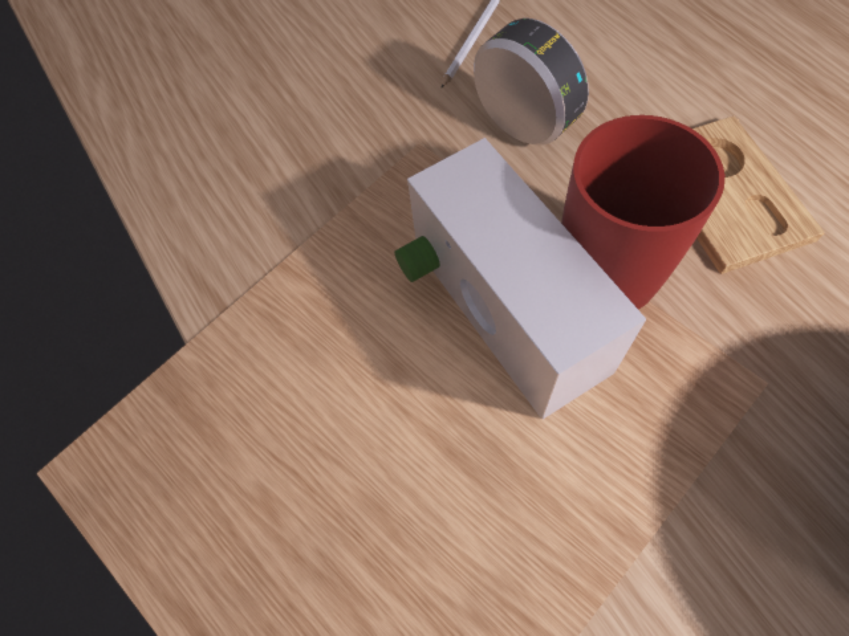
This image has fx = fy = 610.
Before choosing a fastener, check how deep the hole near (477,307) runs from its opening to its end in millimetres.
~5 mm

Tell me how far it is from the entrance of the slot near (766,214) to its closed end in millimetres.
~6 mm

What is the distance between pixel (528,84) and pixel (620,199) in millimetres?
~102 mm

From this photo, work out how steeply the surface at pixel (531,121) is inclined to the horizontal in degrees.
~90 degrees

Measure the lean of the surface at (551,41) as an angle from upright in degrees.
~75 degrees

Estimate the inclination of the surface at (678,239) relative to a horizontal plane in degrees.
~89 degrees

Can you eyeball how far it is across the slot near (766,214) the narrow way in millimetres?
~19 mm

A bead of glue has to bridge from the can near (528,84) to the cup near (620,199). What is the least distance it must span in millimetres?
~61 mm

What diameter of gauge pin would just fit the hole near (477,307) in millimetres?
~40 mm

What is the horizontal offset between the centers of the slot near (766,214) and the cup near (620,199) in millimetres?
~115 mm

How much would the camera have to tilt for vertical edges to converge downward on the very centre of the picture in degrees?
~26 degrees

